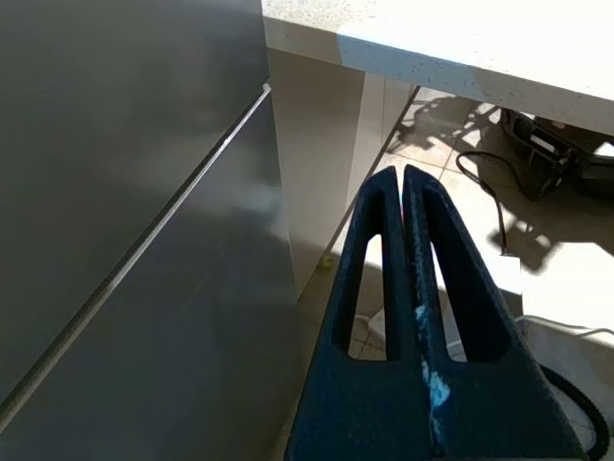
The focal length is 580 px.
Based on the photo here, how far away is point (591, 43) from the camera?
1.875ft

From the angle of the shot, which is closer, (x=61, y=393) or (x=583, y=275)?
(x=61, y=393)

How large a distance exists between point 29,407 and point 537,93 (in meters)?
0.506

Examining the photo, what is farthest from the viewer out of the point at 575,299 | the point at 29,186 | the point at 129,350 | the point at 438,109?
the point at 438,109

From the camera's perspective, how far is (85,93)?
34.5 cm

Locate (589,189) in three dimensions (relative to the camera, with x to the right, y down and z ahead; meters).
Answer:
(0.785, -0.113, 1.531)

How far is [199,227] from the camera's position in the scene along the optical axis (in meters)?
0.516

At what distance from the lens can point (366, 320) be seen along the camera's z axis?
1263mm

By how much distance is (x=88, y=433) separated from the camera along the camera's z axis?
18.32 inches

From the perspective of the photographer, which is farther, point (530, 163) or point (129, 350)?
point (530, 163)

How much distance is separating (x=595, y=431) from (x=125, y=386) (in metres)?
1.018

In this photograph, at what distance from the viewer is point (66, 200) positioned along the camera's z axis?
363 mm

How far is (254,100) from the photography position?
1.733 ft

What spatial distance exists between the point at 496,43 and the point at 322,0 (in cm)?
20.1

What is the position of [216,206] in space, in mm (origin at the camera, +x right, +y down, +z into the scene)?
(-80, -23, 531)

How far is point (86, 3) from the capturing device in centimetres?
32.4

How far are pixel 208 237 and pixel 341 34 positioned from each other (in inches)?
10.36
